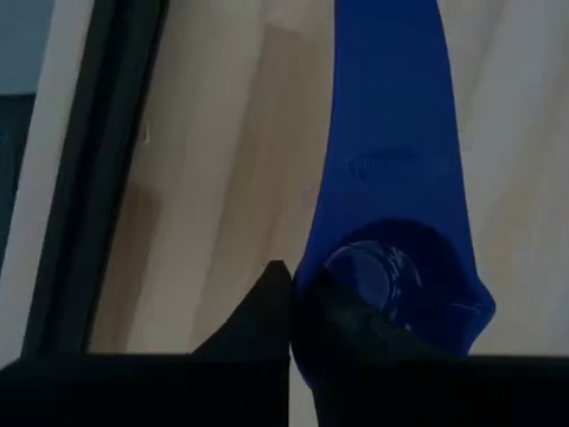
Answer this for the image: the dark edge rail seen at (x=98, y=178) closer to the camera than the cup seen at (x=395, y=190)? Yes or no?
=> no
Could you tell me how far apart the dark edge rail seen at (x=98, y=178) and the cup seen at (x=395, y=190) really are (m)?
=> 0.112 m
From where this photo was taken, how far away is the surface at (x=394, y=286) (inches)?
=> 4.6 in
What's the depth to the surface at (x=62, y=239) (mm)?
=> 144 mm
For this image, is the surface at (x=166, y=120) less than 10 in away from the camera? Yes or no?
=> yes
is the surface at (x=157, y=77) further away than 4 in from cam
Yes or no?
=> yes
